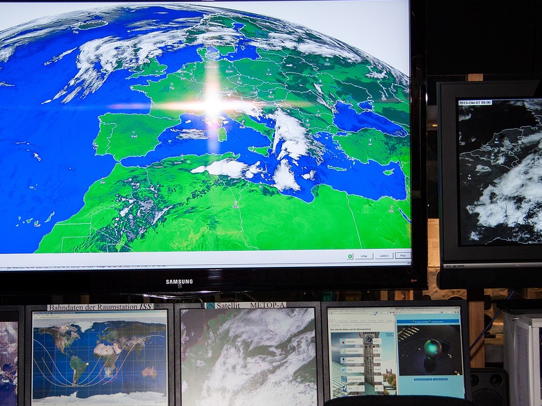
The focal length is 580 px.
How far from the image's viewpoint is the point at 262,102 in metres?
2.02

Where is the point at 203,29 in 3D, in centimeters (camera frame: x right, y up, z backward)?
(-24, 61, -204)

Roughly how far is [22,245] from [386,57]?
1426 mm

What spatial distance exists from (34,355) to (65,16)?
117 cm

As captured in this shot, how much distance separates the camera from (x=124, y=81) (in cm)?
202

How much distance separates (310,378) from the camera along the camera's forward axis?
74.6 inches

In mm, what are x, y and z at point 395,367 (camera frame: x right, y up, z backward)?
(416, -550, -1900)

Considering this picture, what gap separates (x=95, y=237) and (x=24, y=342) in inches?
16.4

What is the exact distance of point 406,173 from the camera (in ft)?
6.63

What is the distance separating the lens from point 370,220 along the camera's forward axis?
79.0 inches

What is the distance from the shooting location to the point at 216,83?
79.8 inches

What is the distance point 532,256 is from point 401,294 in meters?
0.49

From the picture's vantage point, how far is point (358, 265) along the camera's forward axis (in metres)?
2.00

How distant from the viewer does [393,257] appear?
79.0 inches

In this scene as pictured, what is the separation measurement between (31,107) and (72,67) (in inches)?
7.7

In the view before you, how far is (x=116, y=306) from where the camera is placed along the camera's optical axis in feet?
6.32

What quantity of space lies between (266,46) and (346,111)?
1.18 feet

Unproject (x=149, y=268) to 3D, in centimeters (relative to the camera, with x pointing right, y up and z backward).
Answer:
(-42, -23, -198)
